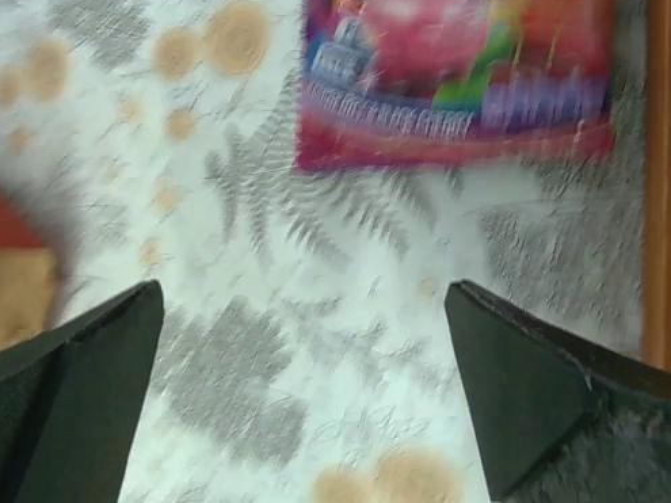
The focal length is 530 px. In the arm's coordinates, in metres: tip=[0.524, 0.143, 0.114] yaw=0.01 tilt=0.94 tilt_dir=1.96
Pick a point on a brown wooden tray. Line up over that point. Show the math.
Brown wooden tray: pixel (668, 140)
Going straight down, the gripper lands at: (410, 263)
Offset right in the image ≈ 0.093 m
Offset up in the image ≈ 0.045 m
Image right, in the arm's axes = (cos(yaw), sin(yaw)) = (cos(0.01), sin(0.01)) = (1.000, 0.010)
Image up, in the arm's axes = (-sin(yaw), cos(yaw)) = (-0.010, 1.000)
Move = offset right × image right + offset up × image up = 0.093 × (1.000, 0.010) + 0.045 × (-0.010, 1.000) = (0.093, 0.046) m
New position = tip + move = (0.524, 0.143) + (0.093, 0.046) = (0.617, 0.189) m
Distance to move = √(0.093² + 0.046²) = 0.104 m
Lined up before the move (within 0.02 m)? 0.104 ≥ 0.02, so no
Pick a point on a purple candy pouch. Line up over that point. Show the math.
Purple candy pouch: pixel (457, 25)
Going straight down, the gripper lands at: (410, 263)
Offset right in the image ≈ 0.028 m
Offset up in the image ≈ 0.094 m
Image right, in the arm's axes = (cos(yaw), sin(yaw)) = (cos(0.01), sin(0.01)) = (1.000, 0.010)
Image up, in the arm's axes = (-sin(yaw), cos(yaw)) = (-0.010, 1.000)
Move = offset right × image right + offset up × image up = 0.028 × (1.000, 0.010) + 0.094 × (-0.010, 1.000) = (0.027, 0.094) m
New position = tip + move = (0.524, 0.143) + (0.027, 0.094) = (0.551, 0.237) m
Distance to move = √(0.027² + 0.094²) = 0.098 m
Lined up before the move (within 0.02 m)? 0.098 ≥ 0.02, so no
